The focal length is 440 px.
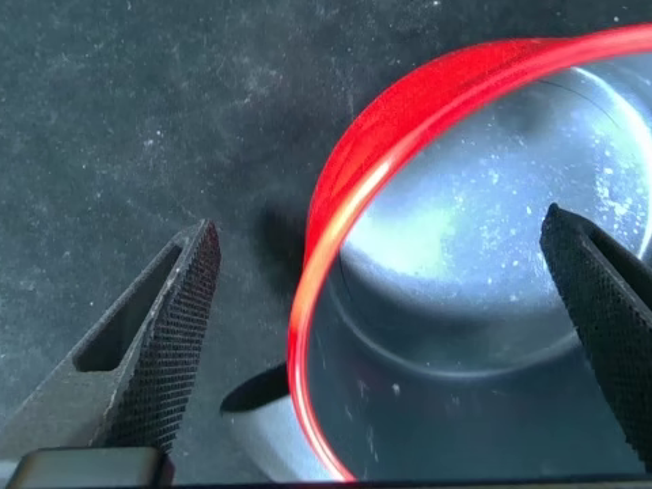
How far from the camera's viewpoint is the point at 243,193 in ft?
0.49

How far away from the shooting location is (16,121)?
0.14 meters

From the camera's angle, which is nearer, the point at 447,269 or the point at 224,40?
the point at 224,40

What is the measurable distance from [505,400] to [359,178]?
0.14 m

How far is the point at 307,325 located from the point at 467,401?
11.4 centimetres

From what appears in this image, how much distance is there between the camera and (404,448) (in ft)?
0.47

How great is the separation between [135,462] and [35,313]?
0.422ft

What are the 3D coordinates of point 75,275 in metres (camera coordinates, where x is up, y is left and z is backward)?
(-0.011, 0.088, -0.159)

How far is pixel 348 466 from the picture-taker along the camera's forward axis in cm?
11.5

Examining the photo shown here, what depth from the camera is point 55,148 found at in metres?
0.14

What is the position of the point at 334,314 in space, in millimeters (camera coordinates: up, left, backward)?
(-26, -4, -163)

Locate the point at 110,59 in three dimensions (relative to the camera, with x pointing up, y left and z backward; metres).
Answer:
(0.054, 0.063, -0.130)

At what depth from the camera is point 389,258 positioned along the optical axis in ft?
0.53

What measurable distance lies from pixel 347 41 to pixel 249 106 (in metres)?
0.04

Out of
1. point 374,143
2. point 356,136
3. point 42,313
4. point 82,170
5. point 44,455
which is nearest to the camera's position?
point 44,455

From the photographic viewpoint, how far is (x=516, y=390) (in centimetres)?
17.9

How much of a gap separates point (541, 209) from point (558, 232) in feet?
0.16

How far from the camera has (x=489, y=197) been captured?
15.5cm

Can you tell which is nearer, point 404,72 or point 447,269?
point 404,72

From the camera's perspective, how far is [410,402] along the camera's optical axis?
0.17 meters

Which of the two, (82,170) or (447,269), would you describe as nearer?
(82,170)

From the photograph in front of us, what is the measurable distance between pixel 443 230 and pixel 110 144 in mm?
116

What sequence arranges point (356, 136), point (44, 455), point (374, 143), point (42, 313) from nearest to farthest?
point (44, 455) < point (374, 143) < point (356, 136) < point (42, 313)
